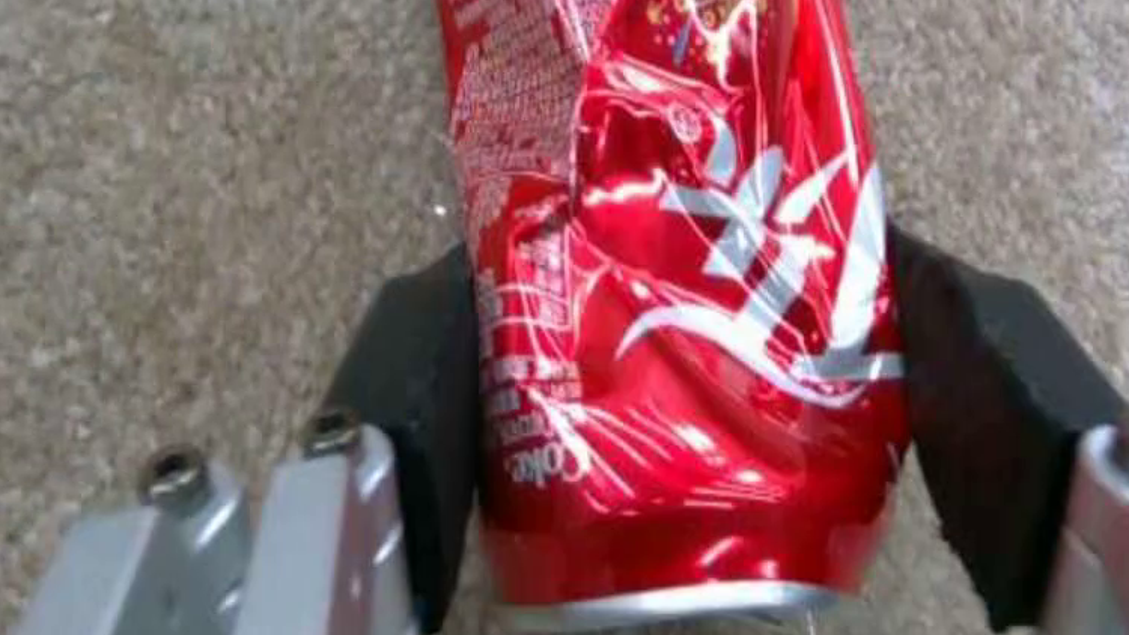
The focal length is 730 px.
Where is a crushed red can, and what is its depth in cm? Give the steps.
Position in the image: (669, 185)
Edge pixels: (460, 185), (873, 147)
Size in the image = √((873 − 460)² + (185 − 147)²) = 415 px
True size ≈ 6.5 cm
Depth = focal length × true size ÷ size in the image = 730 × 6.5 ÷ 415 = 11.4 cm
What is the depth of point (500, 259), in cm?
10.6
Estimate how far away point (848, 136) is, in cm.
11.5
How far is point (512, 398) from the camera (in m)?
0.10
